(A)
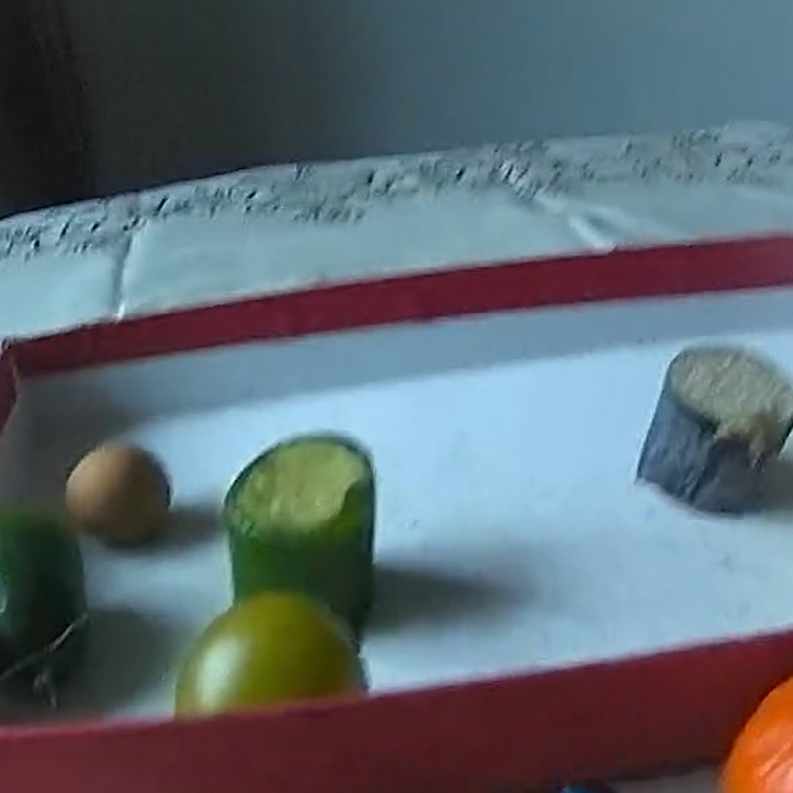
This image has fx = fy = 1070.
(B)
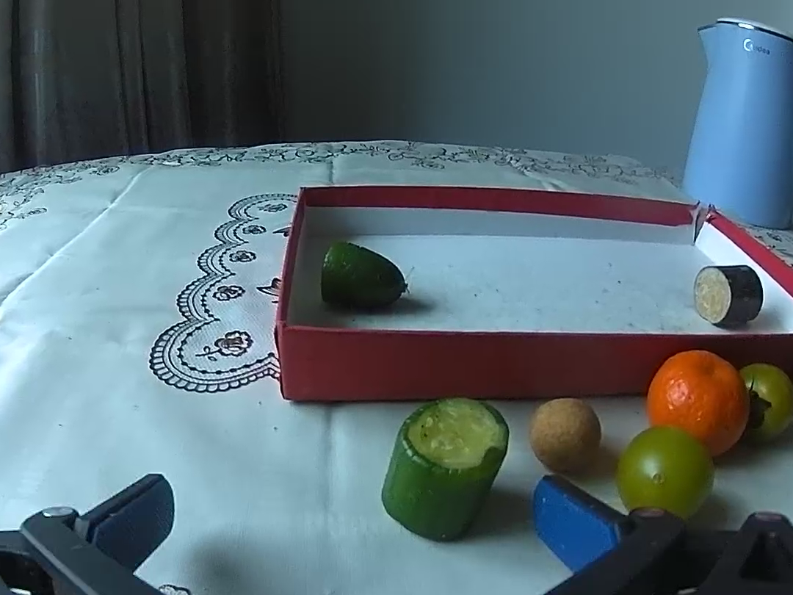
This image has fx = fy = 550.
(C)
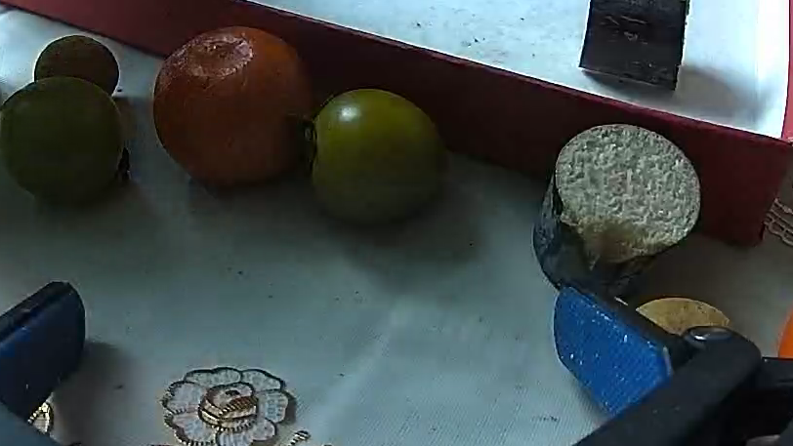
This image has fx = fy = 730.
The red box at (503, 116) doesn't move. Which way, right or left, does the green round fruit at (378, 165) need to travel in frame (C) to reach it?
right
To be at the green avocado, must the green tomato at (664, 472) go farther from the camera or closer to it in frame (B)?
farther
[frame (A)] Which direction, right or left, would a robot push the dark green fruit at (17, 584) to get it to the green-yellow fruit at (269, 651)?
right
